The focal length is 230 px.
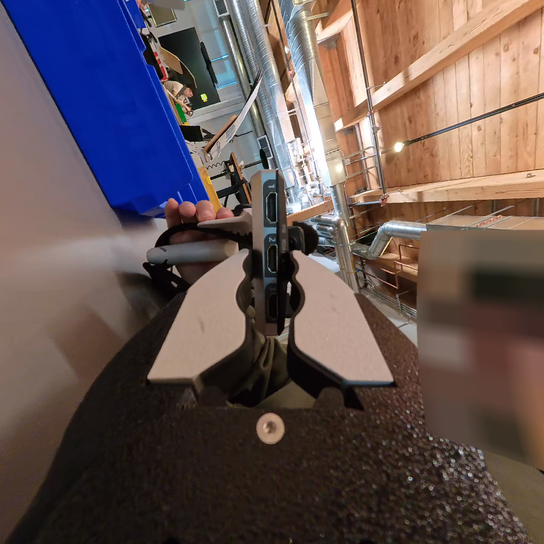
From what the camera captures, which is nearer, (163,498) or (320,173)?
(163,498)

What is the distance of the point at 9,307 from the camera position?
0.118 meters

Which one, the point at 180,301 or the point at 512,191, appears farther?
the point at 512,191

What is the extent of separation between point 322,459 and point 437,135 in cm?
366.3

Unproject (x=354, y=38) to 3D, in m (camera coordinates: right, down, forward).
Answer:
(1.180, -3.352, 3.283)

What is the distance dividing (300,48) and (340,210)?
230.1cm

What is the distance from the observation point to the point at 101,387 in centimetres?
6.0

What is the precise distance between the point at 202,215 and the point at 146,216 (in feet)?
0.698

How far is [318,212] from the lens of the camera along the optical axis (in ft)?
14.350

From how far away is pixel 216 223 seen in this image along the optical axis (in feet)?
0.651

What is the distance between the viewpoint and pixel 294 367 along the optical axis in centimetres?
7.4

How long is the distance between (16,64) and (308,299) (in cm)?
33.4

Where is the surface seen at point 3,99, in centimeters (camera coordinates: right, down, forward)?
(-20.3, -13.0, 17.2)

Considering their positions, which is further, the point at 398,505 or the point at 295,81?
the point at 295,81

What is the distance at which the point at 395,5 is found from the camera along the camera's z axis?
2.568 m

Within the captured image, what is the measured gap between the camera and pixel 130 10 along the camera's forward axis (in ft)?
7.656

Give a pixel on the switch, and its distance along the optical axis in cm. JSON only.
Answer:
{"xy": [269, 253], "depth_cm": 12.1}

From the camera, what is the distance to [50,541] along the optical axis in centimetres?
3.6
